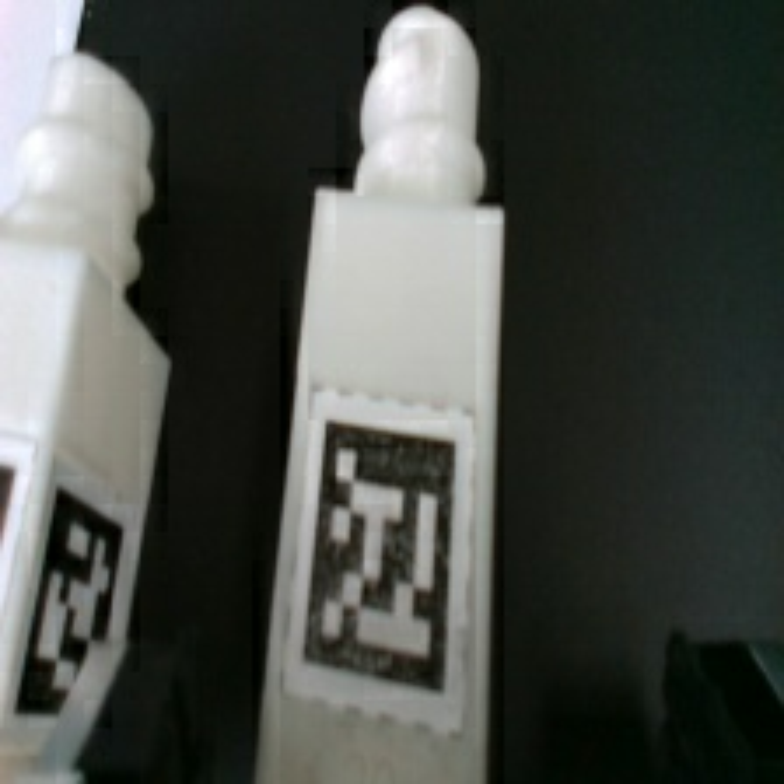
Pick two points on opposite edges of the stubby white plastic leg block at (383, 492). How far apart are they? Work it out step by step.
Real size ≈ 2.9 cm
Edge pixels: (289, 487), (492, 498)
Size in pixels = √((492 − 289)² + (498 − 487)²) = 203 px
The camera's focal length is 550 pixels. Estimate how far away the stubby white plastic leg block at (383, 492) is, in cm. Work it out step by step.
Depth = focal length × real size ÷ size in pixels = 550 × 2.9 ÷ 203 = 7.9 cm
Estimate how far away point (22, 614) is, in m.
0.081
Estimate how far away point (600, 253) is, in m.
0.114
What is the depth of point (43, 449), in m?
0.085
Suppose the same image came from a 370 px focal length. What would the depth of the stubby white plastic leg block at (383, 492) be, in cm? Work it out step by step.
Depth = focal length × real size ÷ size in pixels = 370 × 2.9 ÷ 203 = 5.3 cm
